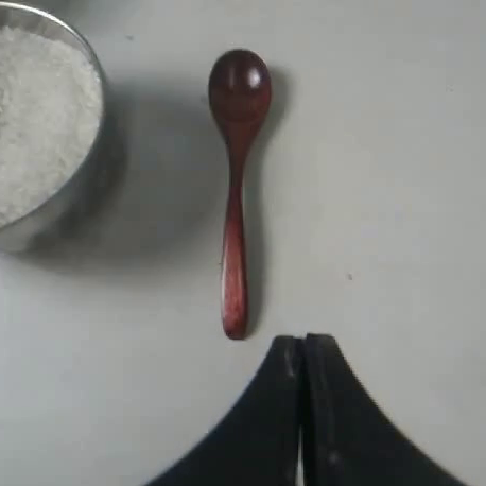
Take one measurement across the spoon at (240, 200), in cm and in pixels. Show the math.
Actual span ≈ 17.8 cm
Edge pixels: (240, 49), (240, 339)
Span in pixels = 339 − 49 = 290 px
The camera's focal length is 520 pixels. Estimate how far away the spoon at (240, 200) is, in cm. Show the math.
Distance from the camera = focal length × actual span ÷ span in pixels = 520 × 17.8 ÷ 290 = 31.9 cm
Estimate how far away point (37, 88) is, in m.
0.281
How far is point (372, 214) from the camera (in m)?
0.311
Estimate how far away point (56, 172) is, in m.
0.252
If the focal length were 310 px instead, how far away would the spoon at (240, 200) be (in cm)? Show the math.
Distance from the camera = focal length × actual span ÷ span in pixels = 310 × 17.8 ÷ 290 = 19.0 cm
